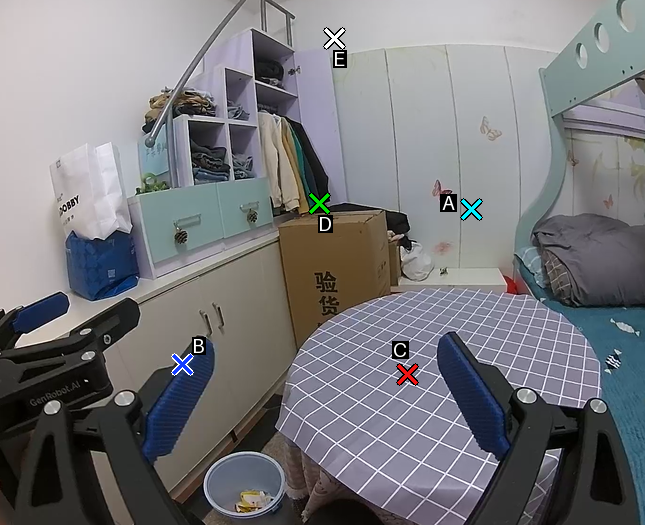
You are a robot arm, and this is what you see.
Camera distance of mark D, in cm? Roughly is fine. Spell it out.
one hundred fifty-seven centimetres
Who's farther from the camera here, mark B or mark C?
mark C
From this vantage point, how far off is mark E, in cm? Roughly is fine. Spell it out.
one hundred sixty centimetres
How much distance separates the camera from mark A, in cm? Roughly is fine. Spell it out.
one hundred sixty-three centimetres
